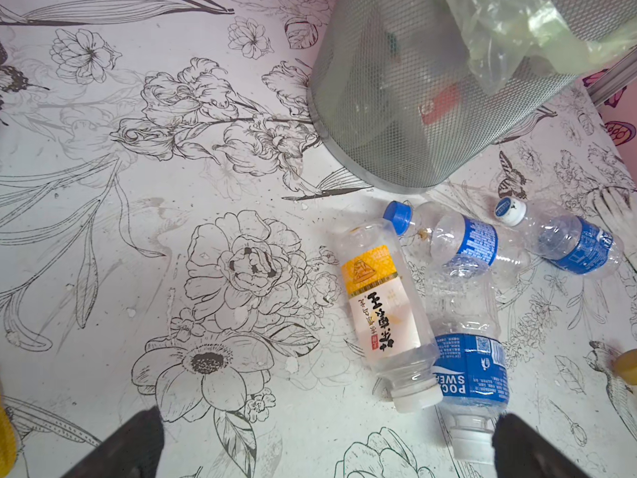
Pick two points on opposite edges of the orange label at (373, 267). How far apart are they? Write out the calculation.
True size ≈ 4.7 cm
Opposite edges: (344, 281), (392, 259)
Apparent size = √((392 − 344)² + (281 − 259)²) = 53 px
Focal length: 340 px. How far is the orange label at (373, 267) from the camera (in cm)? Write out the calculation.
Depth = focal length × true size / apparent size = 340 × 4.7 / 53 = 30.2 cm
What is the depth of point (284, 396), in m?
0.274
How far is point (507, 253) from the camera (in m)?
0.368
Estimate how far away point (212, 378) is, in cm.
26.0
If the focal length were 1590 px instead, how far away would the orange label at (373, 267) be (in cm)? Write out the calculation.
Depth = focal length × true size / apparent size = 1590 × 4.7 / 53 = 141.0 cm
